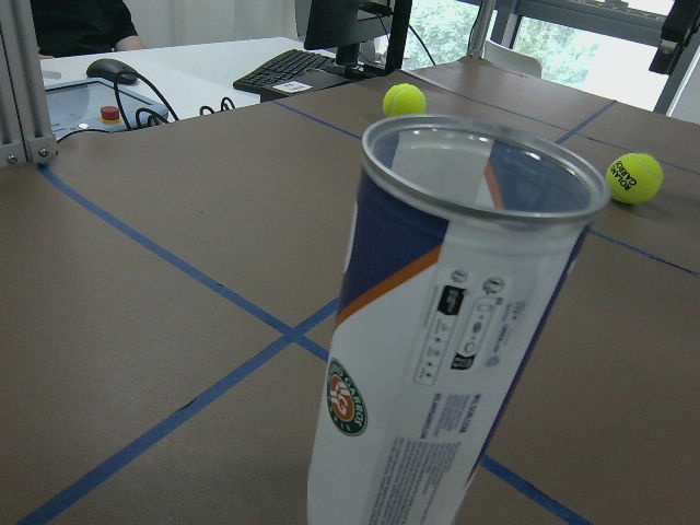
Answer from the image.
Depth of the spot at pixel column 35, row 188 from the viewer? 19.8in.
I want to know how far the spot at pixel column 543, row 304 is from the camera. 6.0in.
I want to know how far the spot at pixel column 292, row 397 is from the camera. 13.3in.
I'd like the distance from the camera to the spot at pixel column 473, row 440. 7.2in.
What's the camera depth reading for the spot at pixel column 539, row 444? 13.2in.
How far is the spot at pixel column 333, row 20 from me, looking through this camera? 41.9in.
